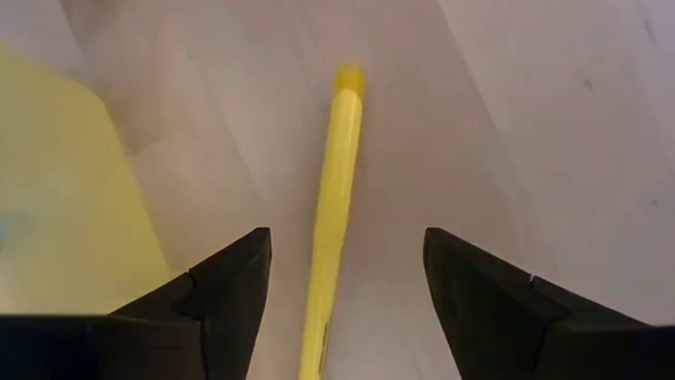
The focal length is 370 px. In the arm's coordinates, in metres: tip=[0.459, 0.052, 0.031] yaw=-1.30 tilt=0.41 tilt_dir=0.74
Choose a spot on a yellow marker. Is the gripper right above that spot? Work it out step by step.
Yellow marker: at (333, 198)
Where the gripper would land: (360, 229)
Gap right in the image ~ -0.009 m
Gap up in the image ~ 0.012 m
Image right, in the arm's axes = (cos(yaw), sin(yaw)) = (cos(-1.30), sin(-1.30)) = (0.267, -0.964)
Image up, in the arm's axes = (-sin(yaw), cos(yaw)) = (0.964, 0.267)
Move = gap right * image right + gap up * image up = -0.009 * (0.267, -0.964) + 0.012 * (0.964, 0.267) = (0.009, 0.012) m
Goal = tip + move = (0.459, 0.052) + (0.009, 0.012) = (0.468, 0.064) m
Length of the move = sqrt(0.009**2 + 0.012**2) = 0.015 m
Lined up (within 0.02 m)? 0.015 < 0.02, so yes
